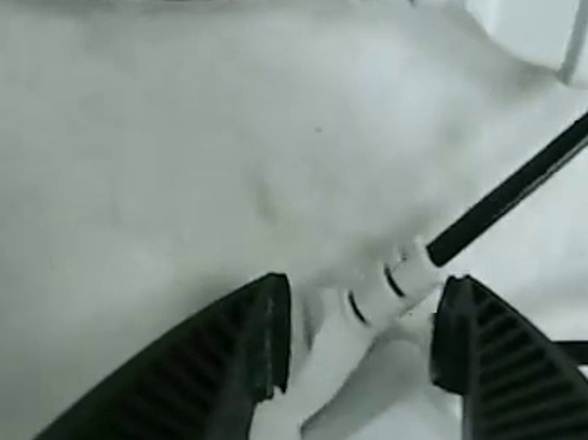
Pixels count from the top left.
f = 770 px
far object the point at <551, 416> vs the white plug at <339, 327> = the white plug at <339, 327>
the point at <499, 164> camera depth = 12.2 centimetres
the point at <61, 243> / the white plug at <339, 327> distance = 5.2 centimetres
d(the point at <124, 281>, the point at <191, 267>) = 1.3 centimetres
